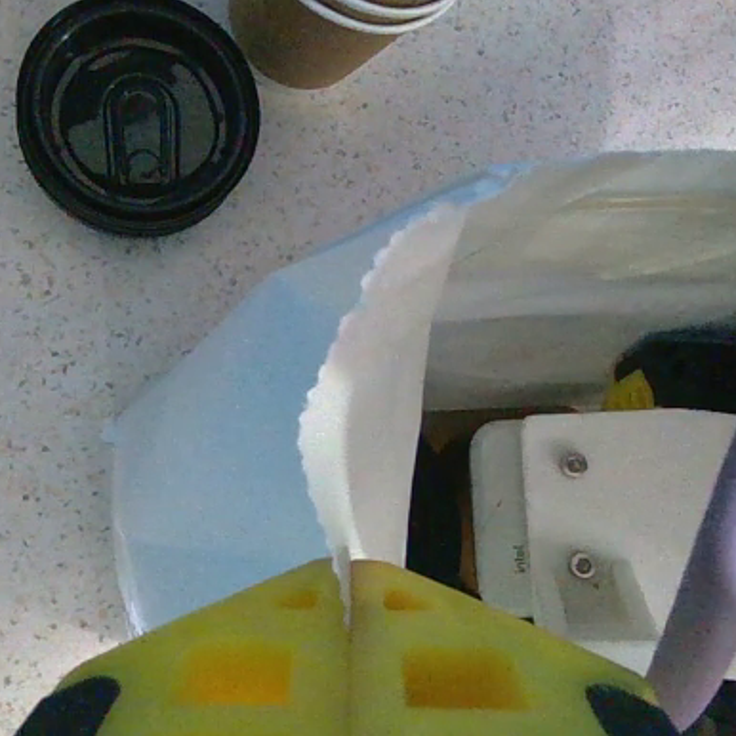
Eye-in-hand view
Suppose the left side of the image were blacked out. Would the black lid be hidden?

yes

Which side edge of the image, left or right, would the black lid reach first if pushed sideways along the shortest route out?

left

